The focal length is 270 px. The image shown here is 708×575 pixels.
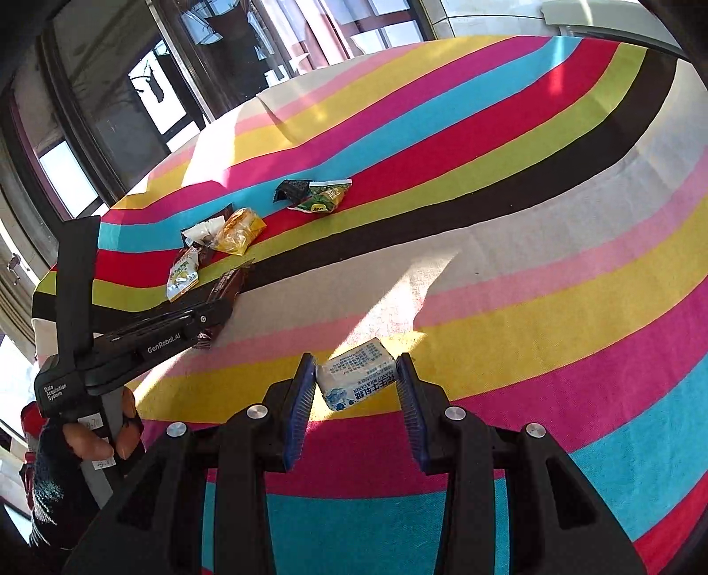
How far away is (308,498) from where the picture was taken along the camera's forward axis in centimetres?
10.2

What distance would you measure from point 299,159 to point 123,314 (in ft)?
1.203

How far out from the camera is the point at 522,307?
0.429ft

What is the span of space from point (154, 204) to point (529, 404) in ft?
1.880

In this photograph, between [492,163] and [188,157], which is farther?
[188,157]

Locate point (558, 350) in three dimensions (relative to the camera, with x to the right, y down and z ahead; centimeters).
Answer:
(10.1, 2.9, 10.6)

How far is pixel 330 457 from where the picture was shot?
0.115 metres

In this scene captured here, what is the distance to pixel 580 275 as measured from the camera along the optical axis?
124mm

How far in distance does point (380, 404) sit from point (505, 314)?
0.082m

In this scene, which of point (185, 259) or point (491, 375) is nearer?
point (491, 375)

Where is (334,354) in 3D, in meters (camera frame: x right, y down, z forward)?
(-0.012, 0.036, 0.158)

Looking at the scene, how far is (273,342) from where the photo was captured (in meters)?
0.183

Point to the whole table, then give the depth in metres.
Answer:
(531, 274), 0.141 metres

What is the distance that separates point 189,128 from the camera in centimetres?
192.0

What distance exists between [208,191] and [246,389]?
0.344m

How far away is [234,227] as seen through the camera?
0.284 meters

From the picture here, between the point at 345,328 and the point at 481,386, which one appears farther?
the point at 345,328

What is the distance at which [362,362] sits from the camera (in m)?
0.118
